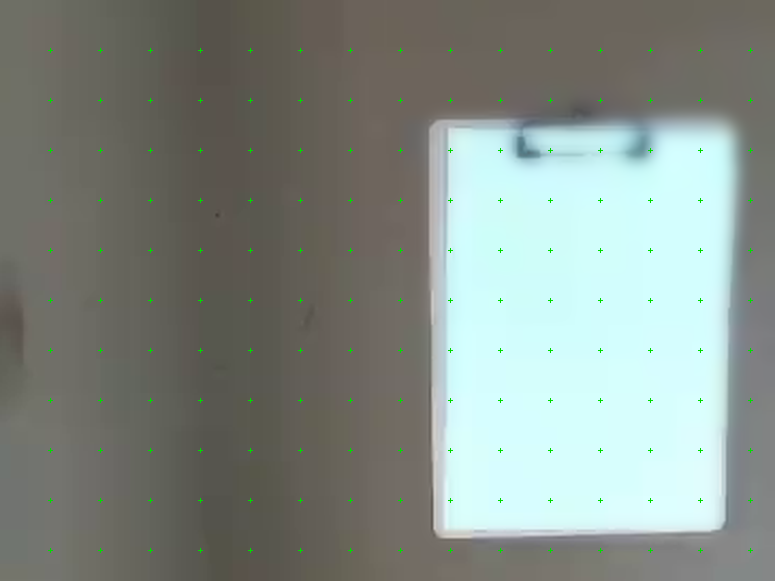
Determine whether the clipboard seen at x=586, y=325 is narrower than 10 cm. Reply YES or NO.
NO.
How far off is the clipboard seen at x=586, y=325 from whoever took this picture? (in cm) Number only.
61.0
